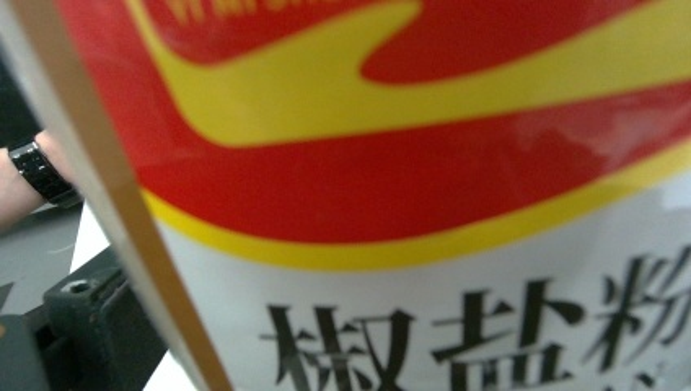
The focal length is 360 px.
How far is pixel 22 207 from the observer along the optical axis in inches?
13.15

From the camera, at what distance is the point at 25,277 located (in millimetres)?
1348

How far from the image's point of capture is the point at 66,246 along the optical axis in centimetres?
149.3

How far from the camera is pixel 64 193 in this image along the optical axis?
0.351 meters

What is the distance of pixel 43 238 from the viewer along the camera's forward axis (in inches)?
61.70

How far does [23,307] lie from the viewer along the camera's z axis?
1.218 metres

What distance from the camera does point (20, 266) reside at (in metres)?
1.409
